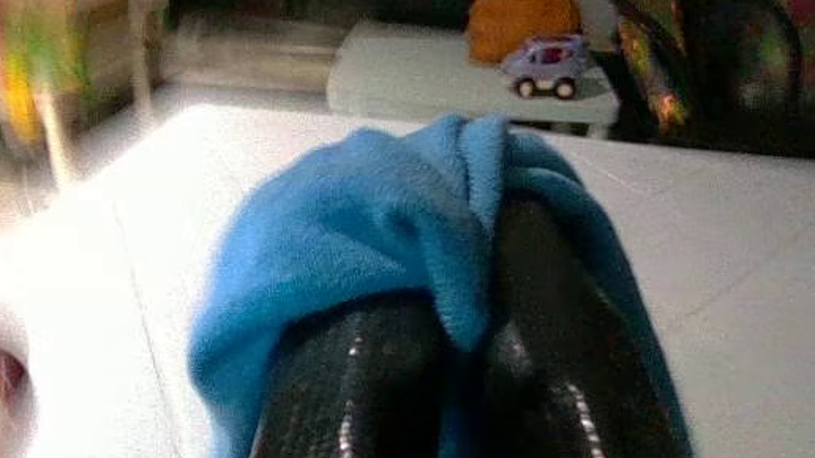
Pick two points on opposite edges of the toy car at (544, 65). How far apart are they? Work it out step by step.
Real span ≈ 11.6 cm
Edges: (544, 37), (544, 89)
Apparent span = 89 − 37 = 52 px
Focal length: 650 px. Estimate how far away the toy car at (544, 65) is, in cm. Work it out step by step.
Depth = focal length × real span / apparent span = 650 × 11.6 / 52 = 145.0 cm
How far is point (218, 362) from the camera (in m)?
0.07
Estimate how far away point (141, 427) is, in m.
0.34
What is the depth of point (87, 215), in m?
0.51
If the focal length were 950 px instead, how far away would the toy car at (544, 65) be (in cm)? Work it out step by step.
Depth = focal length × real span / apparent span = 950 × 11.6 / 52 = 211.9 cm
